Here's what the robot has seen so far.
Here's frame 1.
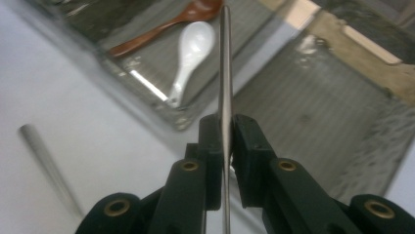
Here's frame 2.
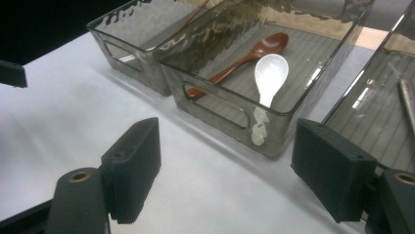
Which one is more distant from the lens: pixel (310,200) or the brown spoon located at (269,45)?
the brown spoon located at (269,45)
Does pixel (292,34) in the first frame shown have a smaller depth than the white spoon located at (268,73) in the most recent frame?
nope
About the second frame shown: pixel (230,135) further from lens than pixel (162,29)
nope
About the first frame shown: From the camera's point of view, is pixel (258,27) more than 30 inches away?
nope
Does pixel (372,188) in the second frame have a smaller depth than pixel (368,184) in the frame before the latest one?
yep
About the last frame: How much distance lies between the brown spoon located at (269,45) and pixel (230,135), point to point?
6.2 inches
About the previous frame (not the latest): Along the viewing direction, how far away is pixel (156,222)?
1.9 inches
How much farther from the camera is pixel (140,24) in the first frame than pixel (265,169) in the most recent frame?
3.5 inches
